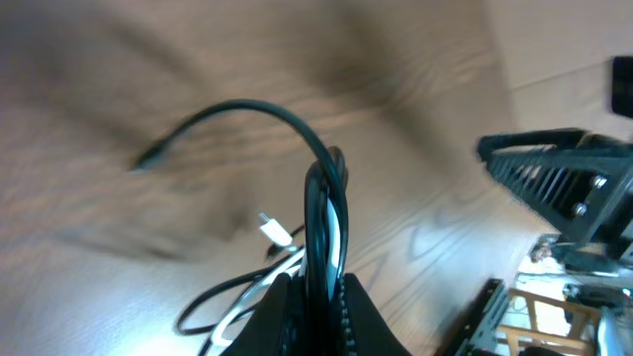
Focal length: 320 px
Q1. So how far is the spot at pixel (158, 46) from the spot at pixel (450, 216)? I need it in inches.
A1. ~20.0 inches

Q2. Depth estimate for the spot at pixel (233, 155), please. I need it in inches.
A2. ~12.5 inches

Q3. depth of the spot at pixel (158, 46)
I need it in inches.
A3. ~11.2 inches

Q4. How far into the scene is the spot at pixel (307, 99), counting from the camera? I need it in inches.
A4. ~15.2 inches

Q5. How far apart, point to point, are the spot at pixel (441, 198) and the spot at pixel (240, 167)? I need it in inches.
A5. ~14.9 inches

Q6. Say the depth of the spot at pixel (240, 167). I need it in inches.
A6. ~12.7 inches

Q7. Are the camera and the spot at pixel (450, 216) separated by more than 14 inches? Answer yes or no.
A7. yes

